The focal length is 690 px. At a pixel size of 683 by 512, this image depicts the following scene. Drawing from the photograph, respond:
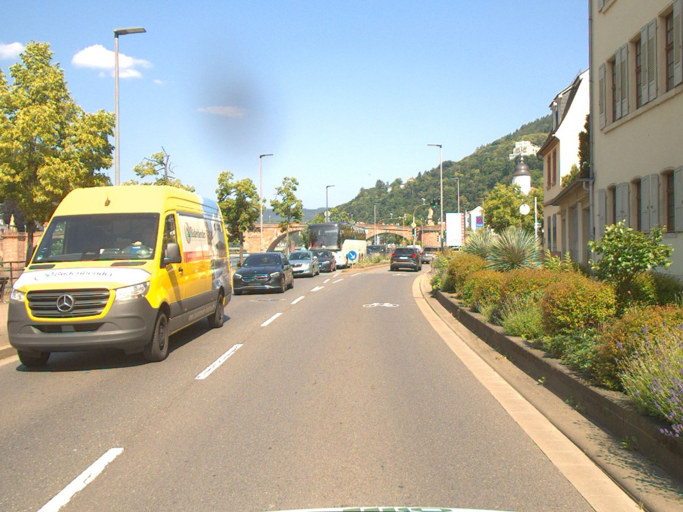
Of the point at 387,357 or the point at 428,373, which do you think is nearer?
the point at 428,373

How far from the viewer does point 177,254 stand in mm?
10484

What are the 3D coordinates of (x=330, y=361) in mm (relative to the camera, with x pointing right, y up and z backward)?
(-152, -1395, -9550)

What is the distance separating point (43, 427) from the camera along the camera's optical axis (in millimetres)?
6333

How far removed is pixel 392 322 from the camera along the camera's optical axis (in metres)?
14.7

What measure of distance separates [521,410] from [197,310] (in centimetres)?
707

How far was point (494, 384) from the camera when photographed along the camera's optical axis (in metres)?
7.71

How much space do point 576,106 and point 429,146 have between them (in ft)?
27.6

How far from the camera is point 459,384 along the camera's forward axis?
7.68 m

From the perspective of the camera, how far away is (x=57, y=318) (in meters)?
9.25

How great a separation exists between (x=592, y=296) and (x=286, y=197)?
52.4 meters

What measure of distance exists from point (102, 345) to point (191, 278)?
2.61 meters

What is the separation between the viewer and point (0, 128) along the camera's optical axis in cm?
2101

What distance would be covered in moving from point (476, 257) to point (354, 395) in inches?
481

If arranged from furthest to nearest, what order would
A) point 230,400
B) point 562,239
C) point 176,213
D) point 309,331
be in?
point 562,239 > point 309,331 > point 176,213 > point 230,400

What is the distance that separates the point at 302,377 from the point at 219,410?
1.69 metres

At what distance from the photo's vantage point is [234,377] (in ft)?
27.9

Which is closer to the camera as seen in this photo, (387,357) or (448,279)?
(387,357)

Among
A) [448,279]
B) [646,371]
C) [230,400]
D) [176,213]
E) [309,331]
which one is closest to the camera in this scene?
[646,371]

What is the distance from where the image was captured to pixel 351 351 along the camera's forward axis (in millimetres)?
10423

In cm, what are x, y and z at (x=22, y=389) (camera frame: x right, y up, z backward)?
(-386, -154, -846)

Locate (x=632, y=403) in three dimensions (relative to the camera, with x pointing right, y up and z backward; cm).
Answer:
(225, -108, -526)

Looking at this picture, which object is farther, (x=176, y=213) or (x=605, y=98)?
(x=605, y=98)
